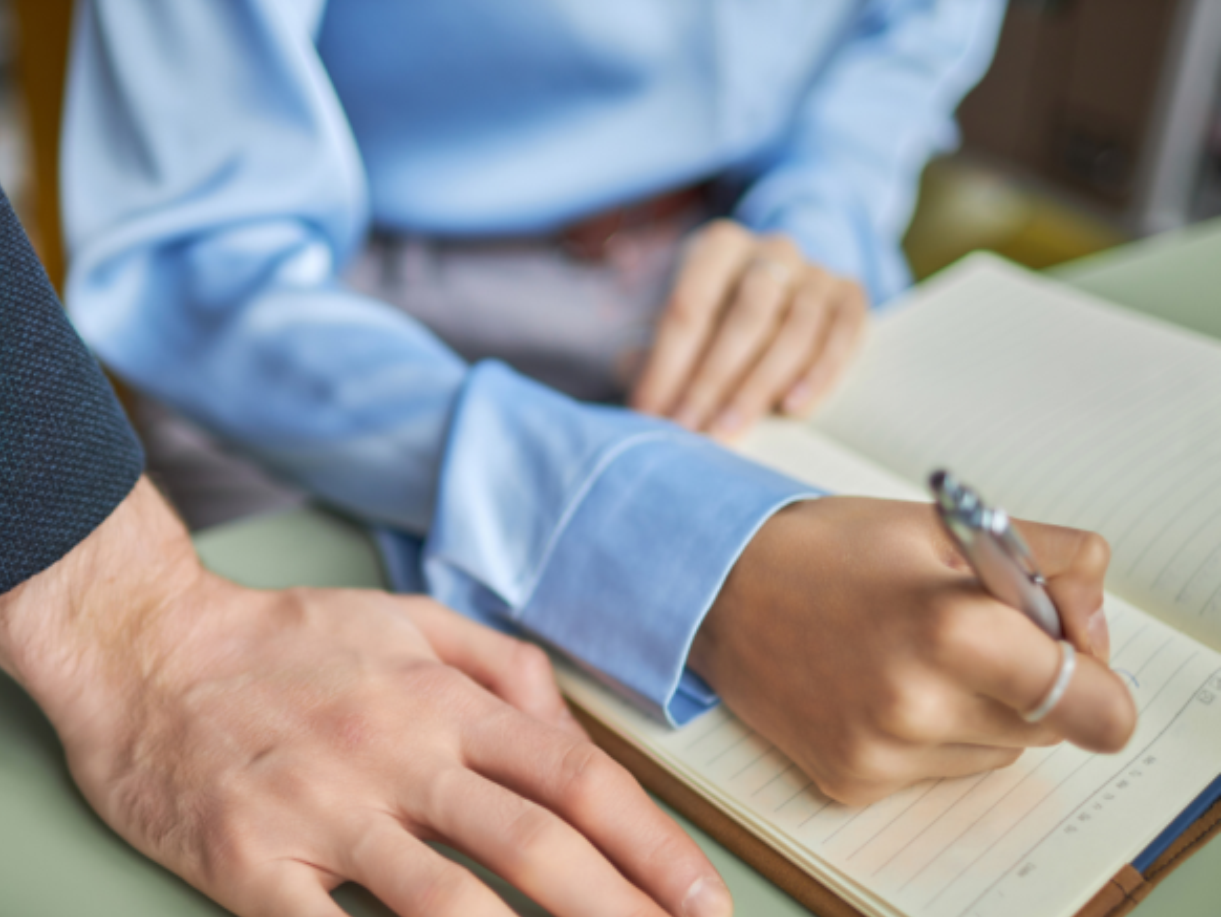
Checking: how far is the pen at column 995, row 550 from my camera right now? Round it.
42 centimetres

